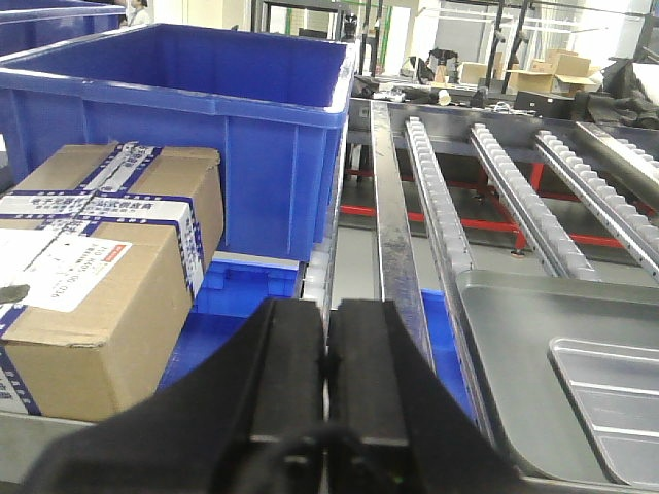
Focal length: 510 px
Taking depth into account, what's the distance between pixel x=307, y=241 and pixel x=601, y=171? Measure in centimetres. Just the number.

76.4

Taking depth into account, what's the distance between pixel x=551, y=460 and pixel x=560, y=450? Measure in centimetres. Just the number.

1.4

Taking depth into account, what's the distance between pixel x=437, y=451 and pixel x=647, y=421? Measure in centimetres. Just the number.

40.6

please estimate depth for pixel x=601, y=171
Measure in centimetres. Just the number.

101.9

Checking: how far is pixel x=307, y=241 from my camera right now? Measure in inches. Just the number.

20.9

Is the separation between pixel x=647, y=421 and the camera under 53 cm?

yes

